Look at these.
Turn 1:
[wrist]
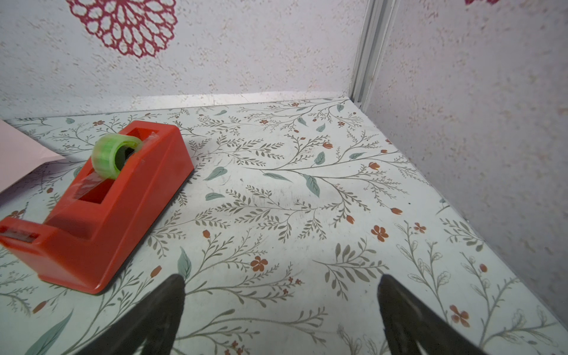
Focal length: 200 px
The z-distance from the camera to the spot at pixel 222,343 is fourteen centimetres.
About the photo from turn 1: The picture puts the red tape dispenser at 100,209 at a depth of sixteen centimetres.
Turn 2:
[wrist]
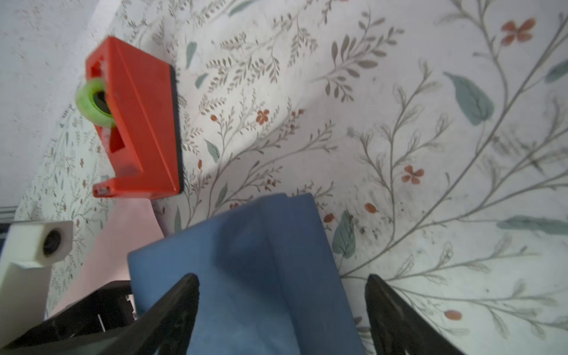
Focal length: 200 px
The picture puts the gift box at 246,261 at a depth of nine centimetres.
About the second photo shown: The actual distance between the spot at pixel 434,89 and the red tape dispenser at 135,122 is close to twenty-six centimetres.
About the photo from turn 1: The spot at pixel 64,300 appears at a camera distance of sixteen centimetres.
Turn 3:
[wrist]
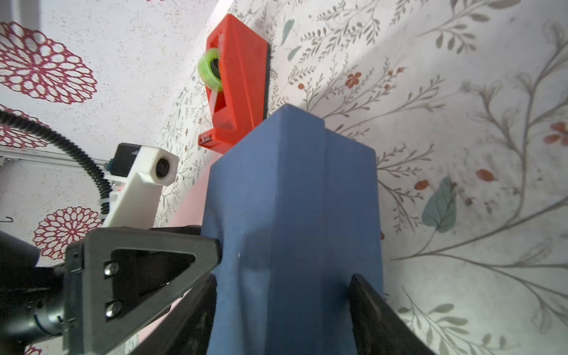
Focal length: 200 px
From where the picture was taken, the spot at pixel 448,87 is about thirteen centimetres away.
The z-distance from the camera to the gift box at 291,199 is nine centimetres.
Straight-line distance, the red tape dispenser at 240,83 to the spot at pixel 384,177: nineteen centimetres.
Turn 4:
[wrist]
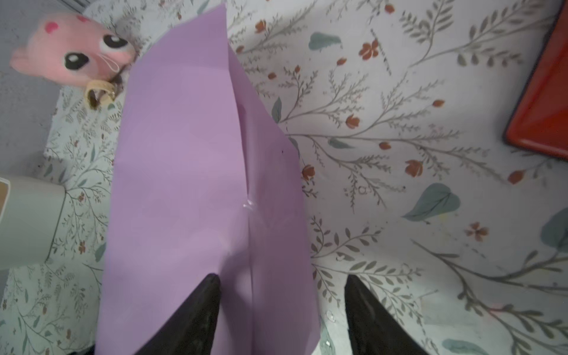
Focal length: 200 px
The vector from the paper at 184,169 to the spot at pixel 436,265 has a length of seventeen centimetres.
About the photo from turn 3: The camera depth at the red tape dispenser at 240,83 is twenty-four centimetres.
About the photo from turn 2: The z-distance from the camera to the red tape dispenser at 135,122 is twenty centimetres.
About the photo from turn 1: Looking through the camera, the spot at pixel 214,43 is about forty centimetres away.
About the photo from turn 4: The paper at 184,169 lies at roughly eleven centimetres from the camera.
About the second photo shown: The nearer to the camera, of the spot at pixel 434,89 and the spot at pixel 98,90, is the spot at pixel 434,89.
